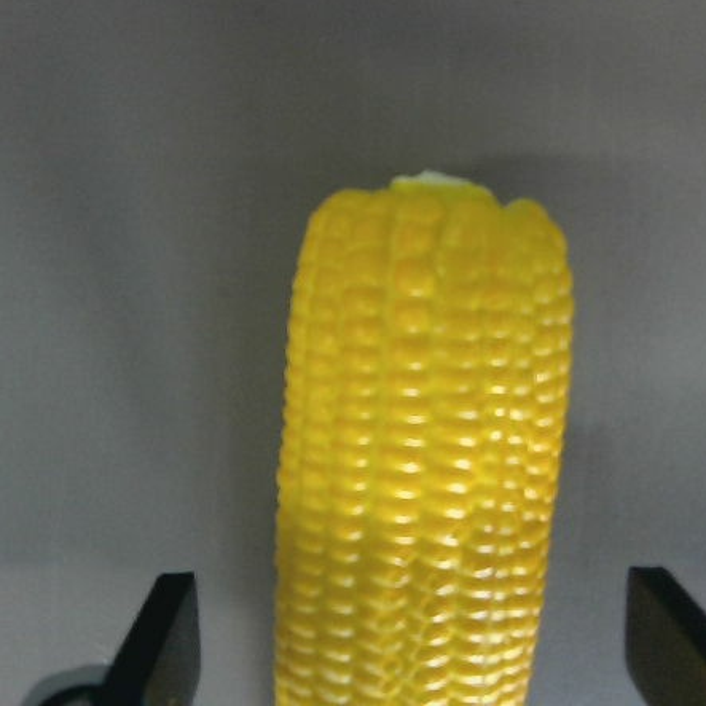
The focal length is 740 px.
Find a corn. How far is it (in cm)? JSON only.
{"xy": [431, 327], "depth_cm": 11.6}
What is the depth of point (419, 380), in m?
0.117
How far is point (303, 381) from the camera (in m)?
0.127
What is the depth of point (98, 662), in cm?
16.9
